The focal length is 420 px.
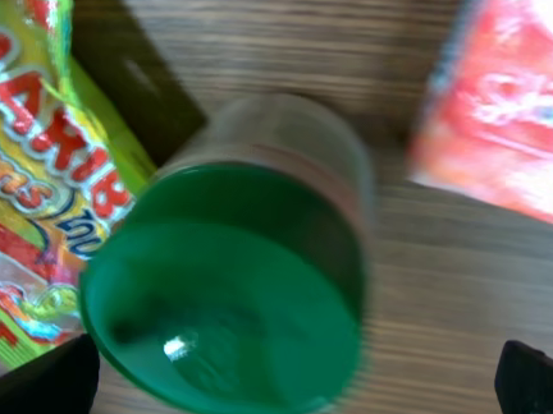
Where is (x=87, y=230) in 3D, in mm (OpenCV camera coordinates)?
(-71, 9, 159)

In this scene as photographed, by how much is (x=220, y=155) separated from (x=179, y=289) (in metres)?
0.032

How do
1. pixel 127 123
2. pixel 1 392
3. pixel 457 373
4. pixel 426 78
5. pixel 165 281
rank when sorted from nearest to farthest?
pixel 1 392, pixel 165 281, pixel 426 78, pixel 127 123, pixel 457 373

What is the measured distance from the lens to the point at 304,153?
10.6cm

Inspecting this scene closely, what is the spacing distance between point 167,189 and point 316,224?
0.034 metres

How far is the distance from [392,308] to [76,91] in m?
0.156

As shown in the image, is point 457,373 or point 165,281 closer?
point 165,281

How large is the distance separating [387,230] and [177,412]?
0.197 metres

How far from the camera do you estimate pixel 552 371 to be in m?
0.073

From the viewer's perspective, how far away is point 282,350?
0.092 m

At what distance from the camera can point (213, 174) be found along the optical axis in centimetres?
9.2

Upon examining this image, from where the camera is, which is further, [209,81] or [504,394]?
[209,81]

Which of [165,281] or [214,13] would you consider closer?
[165,281]

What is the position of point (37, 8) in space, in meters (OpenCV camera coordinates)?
(-0.072, -0.061, 0.129)

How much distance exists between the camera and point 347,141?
5.55 inches

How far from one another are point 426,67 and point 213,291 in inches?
3.99

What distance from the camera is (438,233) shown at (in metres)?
0.166

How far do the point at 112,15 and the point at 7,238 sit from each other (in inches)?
3.63

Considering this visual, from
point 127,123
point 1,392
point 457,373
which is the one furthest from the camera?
point 457,373

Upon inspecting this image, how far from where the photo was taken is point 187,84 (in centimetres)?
15.5

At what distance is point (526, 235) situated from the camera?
0.159 metres

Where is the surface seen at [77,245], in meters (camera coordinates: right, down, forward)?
(-0.076, 0.015, 0.162)

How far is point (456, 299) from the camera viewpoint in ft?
0.596
